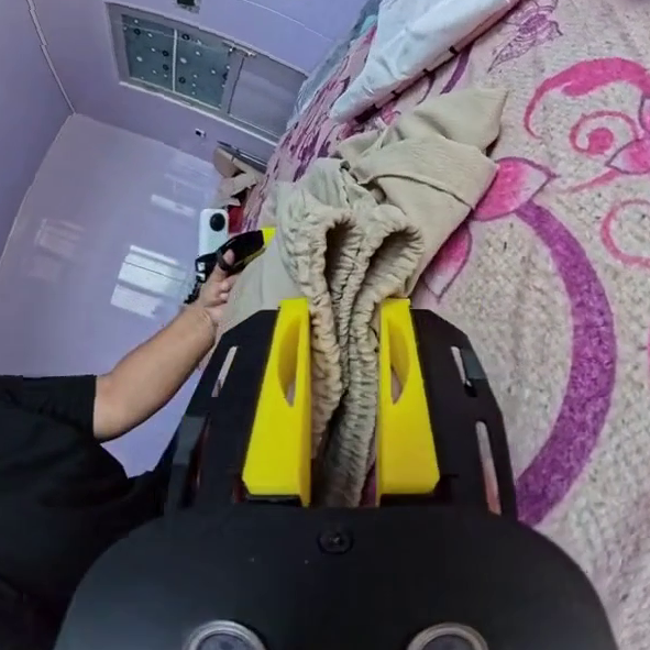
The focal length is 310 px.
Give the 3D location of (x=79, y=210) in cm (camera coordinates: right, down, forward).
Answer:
(-188.9, -82.9, 185.1)

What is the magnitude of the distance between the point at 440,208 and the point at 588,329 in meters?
0.08

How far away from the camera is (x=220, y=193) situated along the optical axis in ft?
7.12

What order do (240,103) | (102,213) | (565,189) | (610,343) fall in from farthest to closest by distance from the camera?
(102,213) → (240,103) → (565,189) → (610,343)

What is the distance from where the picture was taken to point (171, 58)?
115.7cm

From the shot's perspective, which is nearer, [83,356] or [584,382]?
[584,382]

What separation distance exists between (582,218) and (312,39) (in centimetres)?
143.5

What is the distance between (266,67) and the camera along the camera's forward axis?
1.17 metres

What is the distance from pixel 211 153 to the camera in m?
2.06

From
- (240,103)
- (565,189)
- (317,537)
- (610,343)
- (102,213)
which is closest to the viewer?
(317,537)

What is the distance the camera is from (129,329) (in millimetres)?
2065

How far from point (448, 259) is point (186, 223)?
245.4cm

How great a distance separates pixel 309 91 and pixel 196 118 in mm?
1183

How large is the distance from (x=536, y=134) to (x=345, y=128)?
35.0 centimetres

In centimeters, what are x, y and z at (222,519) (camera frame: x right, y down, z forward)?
(-1.9, 3.6, 5.0)

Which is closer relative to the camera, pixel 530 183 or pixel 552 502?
pixel 552 502

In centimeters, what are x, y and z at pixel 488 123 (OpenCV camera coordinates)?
(8.2, -9.9, 12.2)

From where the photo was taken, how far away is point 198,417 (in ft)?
0.25

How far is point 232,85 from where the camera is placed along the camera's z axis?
1.34 m

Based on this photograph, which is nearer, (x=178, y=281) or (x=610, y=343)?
(x=610, y=343)

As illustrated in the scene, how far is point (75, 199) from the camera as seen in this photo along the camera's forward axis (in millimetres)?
1824

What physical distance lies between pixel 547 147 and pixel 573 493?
0.433ft

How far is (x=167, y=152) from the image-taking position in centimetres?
207.6
